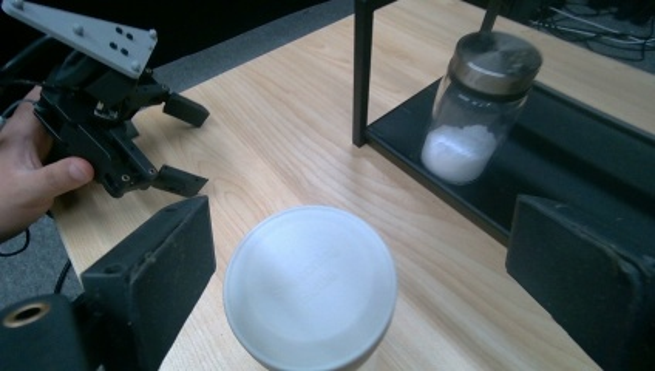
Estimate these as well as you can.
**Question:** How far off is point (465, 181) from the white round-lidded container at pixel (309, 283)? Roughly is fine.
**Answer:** 21 cm

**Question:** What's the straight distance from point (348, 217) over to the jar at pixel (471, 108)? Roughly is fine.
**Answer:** 15 cm

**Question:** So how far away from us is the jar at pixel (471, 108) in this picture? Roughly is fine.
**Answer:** 22 cm

